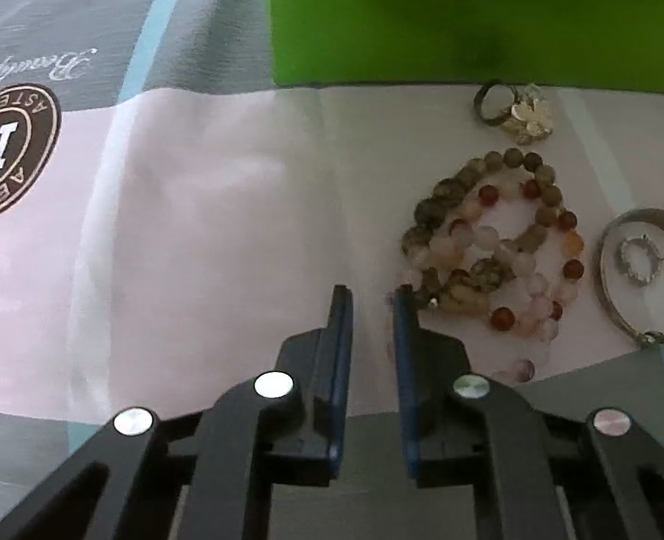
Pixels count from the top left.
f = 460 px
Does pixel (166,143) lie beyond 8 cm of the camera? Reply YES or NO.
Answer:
YES
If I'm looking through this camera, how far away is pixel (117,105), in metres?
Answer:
Approx. 0.175 m
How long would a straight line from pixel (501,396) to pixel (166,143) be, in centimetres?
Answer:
Approx. 14.9 cm
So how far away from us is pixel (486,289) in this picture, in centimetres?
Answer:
Approx. 14.2 cm
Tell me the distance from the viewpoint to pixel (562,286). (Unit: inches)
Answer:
Approx. 5.8 in
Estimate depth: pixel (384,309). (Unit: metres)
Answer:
Approx. 0.146 m
